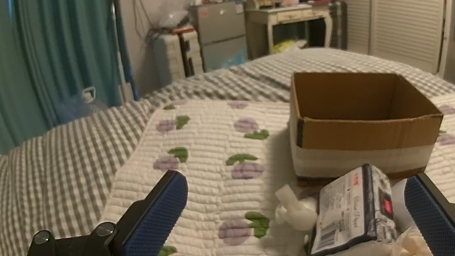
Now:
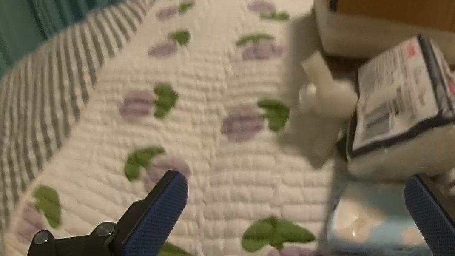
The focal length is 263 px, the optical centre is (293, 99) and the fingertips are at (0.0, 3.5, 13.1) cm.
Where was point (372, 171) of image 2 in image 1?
out of view
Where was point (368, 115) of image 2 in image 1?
[323, 229]
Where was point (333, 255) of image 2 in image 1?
out of view
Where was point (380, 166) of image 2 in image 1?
out of view
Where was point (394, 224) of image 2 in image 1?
out of view
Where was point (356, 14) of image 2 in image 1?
[316, 148]
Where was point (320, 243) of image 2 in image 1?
out of view
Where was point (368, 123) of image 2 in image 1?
[323, 235]
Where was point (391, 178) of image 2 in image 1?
out of view
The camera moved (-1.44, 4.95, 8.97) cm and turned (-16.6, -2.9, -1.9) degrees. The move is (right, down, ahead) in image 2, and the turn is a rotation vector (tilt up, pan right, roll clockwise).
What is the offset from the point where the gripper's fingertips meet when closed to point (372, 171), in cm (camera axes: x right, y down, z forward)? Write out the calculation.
Match in image 1: out of view, so can't triangulate
Depth by eye ≈ 16.6 cm
Right of the camera ≈ 5.3 cm
Down from the camera ≈ 4.8 cm
From the fingertips = (right, down, depth) - fingertips = (5.3, 4.8, 16.6) - (0.0, 3.5, 13.1) = (5.3, 1.3, 3.5) cm
Would closing now pinch that exact spot? no
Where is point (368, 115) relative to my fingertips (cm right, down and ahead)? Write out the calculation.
Match in image 1: (323, 229)
Lens distortion: large, but it has little effect on this depth
With the camera's turn undone = (323, 229) rotated by (16.6, 2.9, 1.9) degrees = (331, 145)
Disparity in x = 331 - 368 = -37 px
Pixels from centre = 331 - 293 = 38 px
Depth = (focal length × move right - pixels from centre × move ahead) / disparity = (263 × (-1.44) - 38 × 8.97) / (-37) = (-378.72 - 340.86) / (-37) = -719.58 / (-37) = 19.4 cm
Right of the camera = (x - centre x) × depth / focal length = (368 - 293) × 19.4 / 263 = 5.5 cm
Down from the camera = (y - centre y) × depth / focal length = (115 - 99) × 19.4 / 263 = 1.2 cm
From the fingertips = (right, down, depth) - fingertips = (5.5, 1.2, 19.4) - (0.0, 3.5, 13.1) = (5.5, -2.3, 6.3) cm
Would closing now pinch that exact spot? no
